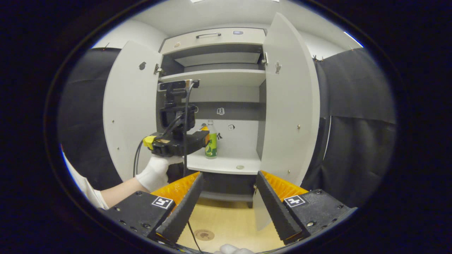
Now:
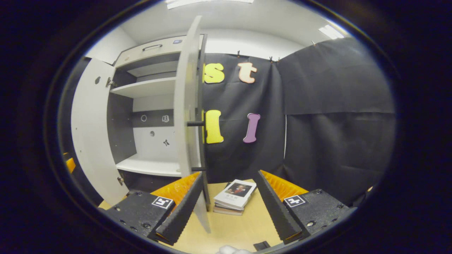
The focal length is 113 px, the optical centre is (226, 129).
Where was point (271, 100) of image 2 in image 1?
hidden
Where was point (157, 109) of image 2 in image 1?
[212, 100]
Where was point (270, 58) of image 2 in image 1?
[314, 57]
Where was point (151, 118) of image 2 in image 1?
[205, 109]
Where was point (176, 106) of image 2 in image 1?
[314, 110]
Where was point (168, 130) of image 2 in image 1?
[224, 123]
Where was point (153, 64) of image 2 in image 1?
[208, 53]
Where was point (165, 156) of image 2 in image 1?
[217, 149]
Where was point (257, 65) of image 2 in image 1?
hidden
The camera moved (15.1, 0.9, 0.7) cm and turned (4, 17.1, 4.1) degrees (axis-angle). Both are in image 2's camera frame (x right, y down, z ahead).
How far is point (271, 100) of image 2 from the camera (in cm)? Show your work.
In image 1: hidden, so can't triangulate
Depth by eye ≈ 97.2 cm
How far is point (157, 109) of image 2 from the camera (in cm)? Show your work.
In image 1: (212, 100)
Lens distortion: too large to triangulate
Depth by eye ≈ 61.9 cm
